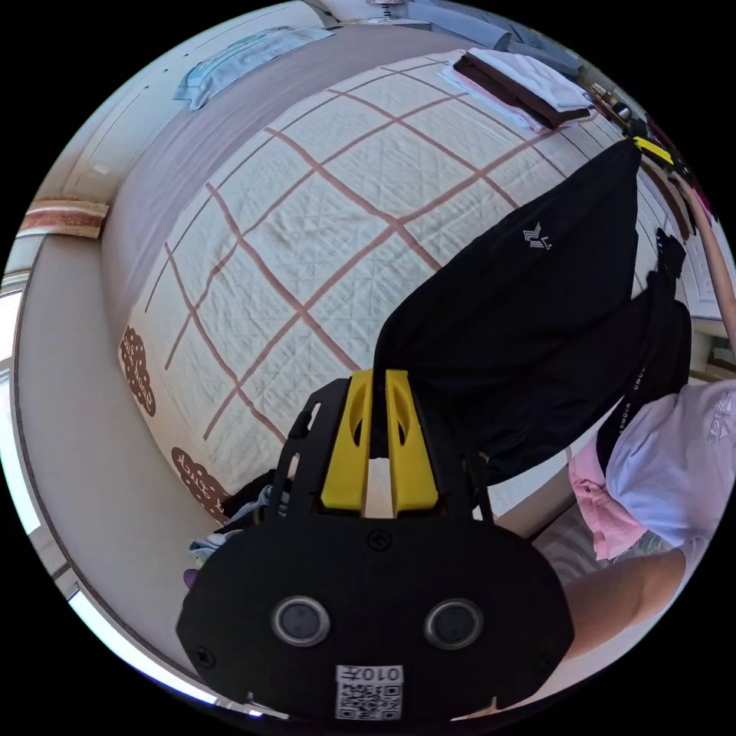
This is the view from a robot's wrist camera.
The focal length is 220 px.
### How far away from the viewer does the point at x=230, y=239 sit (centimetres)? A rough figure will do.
29 cm.

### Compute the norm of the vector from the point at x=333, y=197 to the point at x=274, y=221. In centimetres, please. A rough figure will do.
10 cm.

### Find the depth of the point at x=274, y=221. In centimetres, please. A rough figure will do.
27 cm.

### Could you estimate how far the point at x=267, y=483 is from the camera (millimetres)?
333 mm.

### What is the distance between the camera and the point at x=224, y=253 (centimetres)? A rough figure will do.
30 cm.

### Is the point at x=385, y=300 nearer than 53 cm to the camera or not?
Yes.

